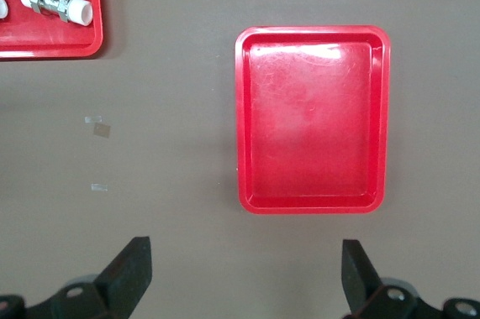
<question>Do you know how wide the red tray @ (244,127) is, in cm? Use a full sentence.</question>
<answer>The width across the red tray @ (244,127) works out to 26.5 centimeters.</answer>
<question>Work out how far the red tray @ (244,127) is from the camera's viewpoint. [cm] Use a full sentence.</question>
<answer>The z-distance from the camera to the red tray @ (244,127) is 57.1 centimeters.</answer>
